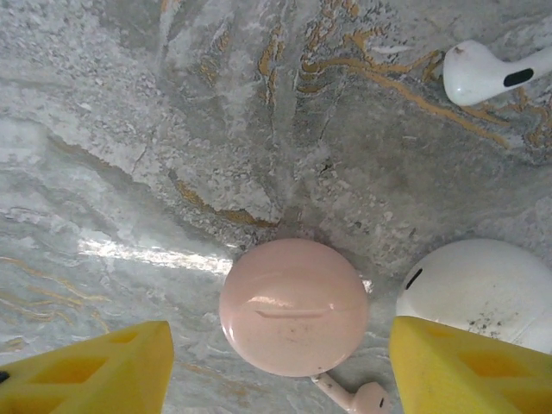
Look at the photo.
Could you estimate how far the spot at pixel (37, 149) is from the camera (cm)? 11.2
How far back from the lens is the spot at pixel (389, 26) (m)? 0.093
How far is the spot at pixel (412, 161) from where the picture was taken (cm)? 10.5
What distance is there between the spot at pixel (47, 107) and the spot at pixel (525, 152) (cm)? 15.1
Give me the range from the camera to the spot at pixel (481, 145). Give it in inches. 4.0
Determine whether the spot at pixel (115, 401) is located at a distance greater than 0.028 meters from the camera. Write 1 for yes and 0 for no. 1
